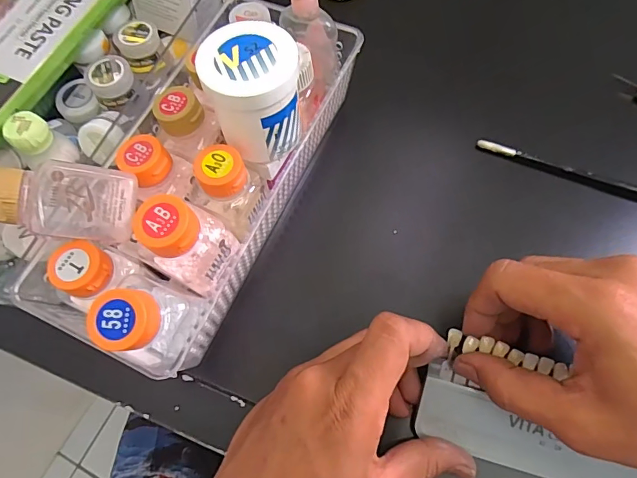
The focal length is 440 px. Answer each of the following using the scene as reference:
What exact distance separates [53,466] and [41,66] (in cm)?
86.1

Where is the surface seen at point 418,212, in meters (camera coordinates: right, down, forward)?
(0.125, -0.033, 0.543)

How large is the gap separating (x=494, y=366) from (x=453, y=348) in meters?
0.030

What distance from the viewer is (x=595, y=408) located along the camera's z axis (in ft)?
0.647

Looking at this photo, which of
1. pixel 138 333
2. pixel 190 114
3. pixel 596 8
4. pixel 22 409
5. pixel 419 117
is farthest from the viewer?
pixel 22 409

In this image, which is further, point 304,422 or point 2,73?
point 2,73

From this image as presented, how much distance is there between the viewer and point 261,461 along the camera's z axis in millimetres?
212

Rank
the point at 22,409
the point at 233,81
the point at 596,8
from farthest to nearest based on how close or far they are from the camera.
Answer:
the point at 22,409 → the point at 596,8 → the point at 233,81

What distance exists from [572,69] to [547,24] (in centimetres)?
5.2

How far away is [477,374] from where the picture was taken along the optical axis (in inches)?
9.47

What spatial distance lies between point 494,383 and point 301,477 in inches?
4.34

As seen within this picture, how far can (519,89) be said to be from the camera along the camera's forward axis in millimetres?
471

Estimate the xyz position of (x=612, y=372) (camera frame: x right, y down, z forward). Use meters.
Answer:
(0.127, 0.057, 0.188)

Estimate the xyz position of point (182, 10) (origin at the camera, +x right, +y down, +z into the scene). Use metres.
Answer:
(-0.104, -0.174, 0.333)

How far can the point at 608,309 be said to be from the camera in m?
0.186

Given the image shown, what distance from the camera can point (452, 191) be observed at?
527mm

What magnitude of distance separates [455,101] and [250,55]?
1.114 ft

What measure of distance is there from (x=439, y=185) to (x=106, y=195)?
0.394 metres

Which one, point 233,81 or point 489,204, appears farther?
point 489,204

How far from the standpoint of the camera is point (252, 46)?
9.45 inches

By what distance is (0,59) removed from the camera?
0.287 m

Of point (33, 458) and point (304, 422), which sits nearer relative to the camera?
point (304, 422)

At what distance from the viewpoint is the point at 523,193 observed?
496 millimetres
